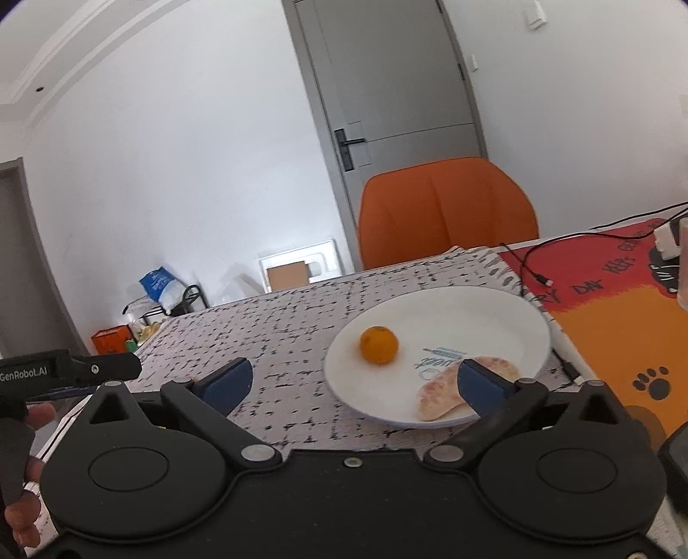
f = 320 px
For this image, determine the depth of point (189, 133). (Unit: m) 1.595
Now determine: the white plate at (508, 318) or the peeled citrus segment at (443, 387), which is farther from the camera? white plate
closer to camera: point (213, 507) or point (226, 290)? point (213, 507)
